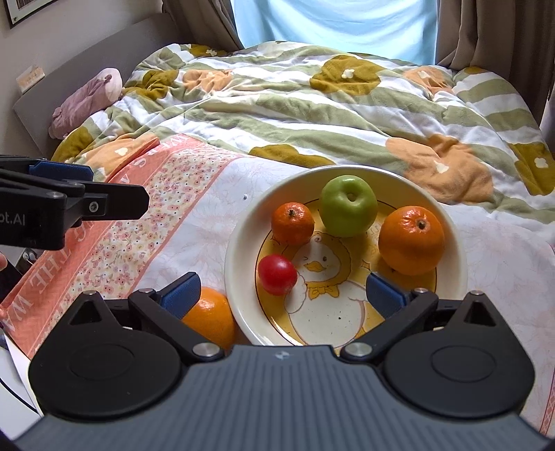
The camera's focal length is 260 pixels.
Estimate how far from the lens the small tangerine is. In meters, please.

roughly 0.217 metres

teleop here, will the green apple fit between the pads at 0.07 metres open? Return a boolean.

true

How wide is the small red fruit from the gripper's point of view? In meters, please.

roughly 0.034 metres

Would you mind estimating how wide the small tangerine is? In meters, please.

roughly 0.037 metres

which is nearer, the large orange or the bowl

the large orange

